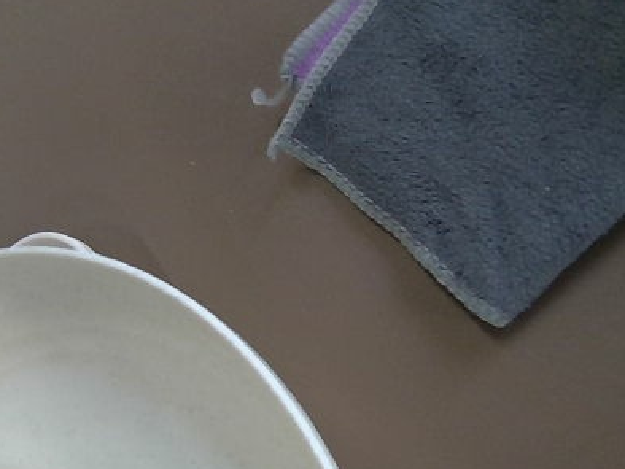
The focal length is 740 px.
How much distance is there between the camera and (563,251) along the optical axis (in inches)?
9.33

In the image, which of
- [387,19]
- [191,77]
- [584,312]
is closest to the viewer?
[584,312]

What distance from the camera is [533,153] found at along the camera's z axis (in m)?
0.24

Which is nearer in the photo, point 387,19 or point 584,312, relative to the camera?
point 584,312

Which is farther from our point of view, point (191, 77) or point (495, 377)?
point (191, 77)

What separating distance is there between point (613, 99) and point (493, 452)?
12.3 cm

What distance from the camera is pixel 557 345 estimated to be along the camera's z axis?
0.24 m

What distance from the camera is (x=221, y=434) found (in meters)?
0.18

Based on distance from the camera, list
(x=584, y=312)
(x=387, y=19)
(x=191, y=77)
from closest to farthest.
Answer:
(x=584, y=312) < (x=387, y=19) < (x=191, y=77)

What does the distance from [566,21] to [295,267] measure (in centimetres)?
12.9

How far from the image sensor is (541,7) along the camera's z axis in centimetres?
24.6

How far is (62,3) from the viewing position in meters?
0.34

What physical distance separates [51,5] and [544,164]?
9.25 inches

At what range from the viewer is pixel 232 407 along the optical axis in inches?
7.14

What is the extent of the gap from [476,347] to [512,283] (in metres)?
0.03

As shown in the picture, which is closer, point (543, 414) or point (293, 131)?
point (543, 414)

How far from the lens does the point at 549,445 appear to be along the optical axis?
0.24 m

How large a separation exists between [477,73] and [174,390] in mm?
146

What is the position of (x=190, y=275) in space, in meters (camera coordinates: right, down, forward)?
(-0.051, 0.017, 0.304)

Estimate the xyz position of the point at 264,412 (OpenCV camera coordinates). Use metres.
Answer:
(-0.012, 0.043, 0.175)

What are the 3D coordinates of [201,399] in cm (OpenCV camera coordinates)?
(-2.9, 4.2, 18.7)

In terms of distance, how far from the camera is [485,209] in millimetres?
246

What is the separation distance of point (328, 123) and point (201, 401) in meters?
0.12
